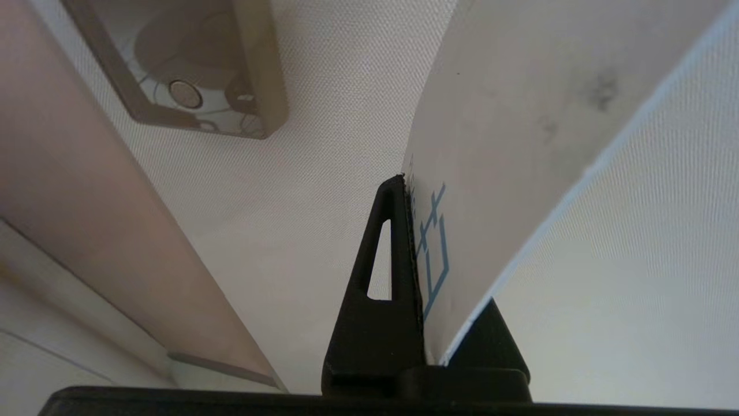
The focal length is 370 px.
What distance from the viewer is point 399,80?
0.166 meters

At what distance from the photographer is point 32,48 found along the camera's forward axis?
247mm

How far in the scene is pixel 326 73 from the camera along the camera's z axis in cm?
17.3

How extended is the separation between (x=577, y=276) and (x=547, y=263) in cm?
2.5

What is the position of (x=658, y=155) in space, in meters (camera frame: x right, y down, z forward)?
(0.129, -0.024, 0.165)

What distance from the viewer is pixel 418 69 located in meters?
0.161

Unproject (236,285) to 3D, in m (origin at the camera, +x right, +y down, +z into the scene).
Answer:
(-0.141, 0.082, 0.388)

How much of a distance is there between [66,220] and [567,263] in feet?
1.771

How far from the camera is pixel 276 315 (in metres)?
0.425

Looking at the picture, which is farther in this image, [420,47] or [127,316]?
[127,316]

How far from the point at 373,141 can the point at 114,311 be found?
78.6 cm

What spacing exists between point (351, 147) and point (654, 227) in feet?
0.555

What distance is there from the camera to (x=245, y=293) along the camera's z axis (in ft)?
1.309

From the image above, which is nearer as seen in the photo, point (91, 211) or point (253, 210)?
point (253, 210)

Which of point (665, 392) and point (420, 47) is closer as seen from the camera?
point (420, 47)

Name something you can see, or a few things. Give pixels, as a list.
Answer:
- sign (519, 115)

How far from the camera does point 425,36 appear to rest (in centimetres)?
15.1

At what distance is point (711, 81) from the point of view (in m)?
0.138
